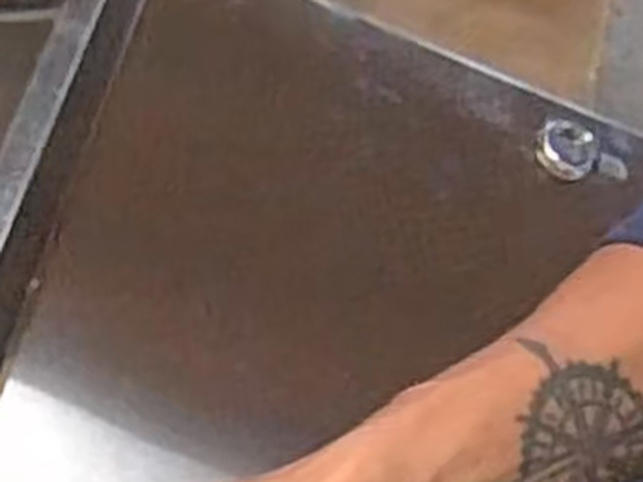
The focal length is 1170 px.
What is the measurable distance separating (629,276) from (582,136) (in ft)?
1.05

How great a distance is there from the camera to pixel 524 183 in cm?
71.0

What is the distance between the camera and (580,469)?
1.243ft

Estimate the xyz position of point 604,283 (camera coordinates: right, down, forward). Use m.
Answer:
(0.097, 0.015, 0.410)

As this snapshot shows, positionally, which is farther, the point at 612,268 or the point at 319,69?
the point at 319,69

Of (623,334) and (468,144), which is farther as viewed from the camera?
(468,144)

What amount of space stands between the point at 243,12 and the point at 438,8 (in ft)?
0.98

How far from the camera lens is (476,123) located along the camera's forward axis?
706 mm

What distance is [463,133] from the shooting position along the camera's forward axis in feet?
2.31

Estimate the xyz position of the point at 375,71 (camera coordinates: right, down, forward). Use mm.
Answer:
(32, -101, 698)

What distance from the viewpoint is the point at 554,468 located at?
0.37 meters

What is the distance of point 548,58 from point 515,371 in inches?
23.16

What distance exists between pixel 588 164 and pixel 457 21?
0.847 ft

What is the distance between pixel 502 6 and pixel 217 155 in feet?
1.24

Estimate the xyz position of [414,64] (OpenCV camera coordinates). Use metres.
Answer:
(0.056, -0.107, 0.708)

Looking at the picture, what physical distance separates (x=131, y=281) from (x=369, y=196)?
150mm

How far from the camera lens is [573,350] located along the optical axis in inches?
15.30

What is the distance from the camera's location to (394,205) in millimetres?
697

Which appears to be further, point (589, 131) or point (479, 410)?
point (589, 131)

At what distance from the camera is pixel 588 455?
14.93 inches

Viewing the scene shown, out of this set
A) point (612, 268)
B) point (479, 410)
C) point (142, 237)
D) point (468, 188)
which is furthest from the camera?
point (468, 188)

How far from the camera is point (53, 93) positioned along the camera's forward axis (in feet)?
1.84

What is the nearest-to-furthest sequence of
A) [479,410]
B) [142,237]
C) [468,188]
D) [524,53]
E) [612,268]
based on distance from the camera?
[479,410]
[612,268]
[142,237]
[468,188]
[524,53]
